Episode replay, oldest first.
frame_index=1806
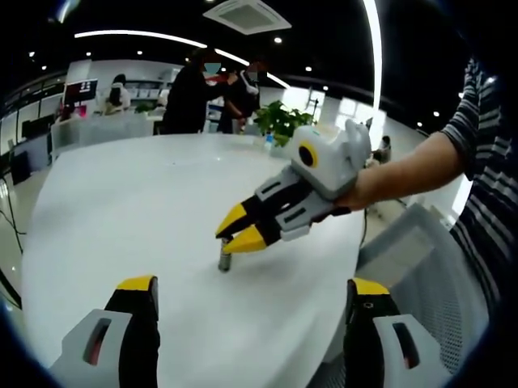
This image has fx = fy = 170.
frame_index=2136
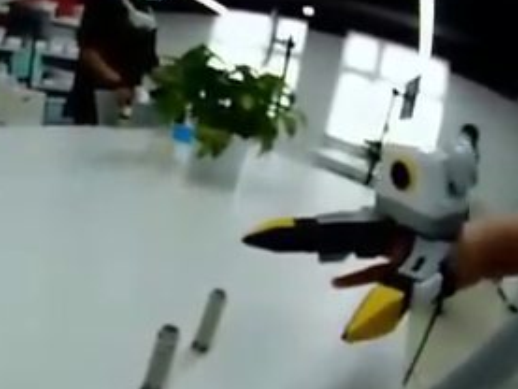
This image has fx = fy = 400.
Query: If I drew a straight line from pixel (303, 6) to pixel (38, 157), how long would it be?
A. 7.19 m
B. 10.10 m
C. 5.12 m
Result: C. 5.12 m
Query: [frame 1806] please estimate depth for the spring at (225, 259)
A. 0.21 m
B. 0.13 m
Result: A. 0.21 m
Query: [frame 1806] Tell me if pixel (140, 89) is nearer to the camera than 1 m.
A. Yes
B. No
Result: B. No
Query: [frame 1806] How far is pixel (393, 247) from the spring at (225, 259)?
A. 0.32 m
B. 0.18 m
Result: A. 0.32 m
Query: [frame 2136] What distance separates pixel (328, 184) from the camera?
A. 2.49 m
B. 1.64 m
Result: B. 1.64 m
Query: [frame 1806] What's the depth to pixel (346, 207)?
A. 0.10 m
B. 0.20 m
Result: B. 0.20 m
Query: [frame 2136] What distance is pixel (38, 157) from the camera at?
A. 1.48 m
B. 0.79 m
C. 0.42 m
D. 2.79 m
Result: B. 0.79 m
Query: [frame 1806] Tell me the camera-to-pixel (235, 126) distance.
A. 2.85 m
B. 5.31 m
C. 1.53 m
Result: C. 1.53 m
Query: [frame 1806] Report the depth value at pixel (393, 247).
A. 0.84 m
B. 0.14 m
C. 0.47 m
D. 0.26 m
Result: D. 0.26 m
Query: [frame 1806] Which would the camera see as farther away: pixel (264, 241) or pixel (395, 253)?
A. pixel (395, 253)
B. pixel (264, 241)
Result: A. pixel (395, 253)
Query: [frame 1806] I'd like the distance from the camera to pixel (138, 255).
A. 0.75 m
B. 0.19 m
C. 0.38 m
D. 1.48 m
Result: B. 0.19 m
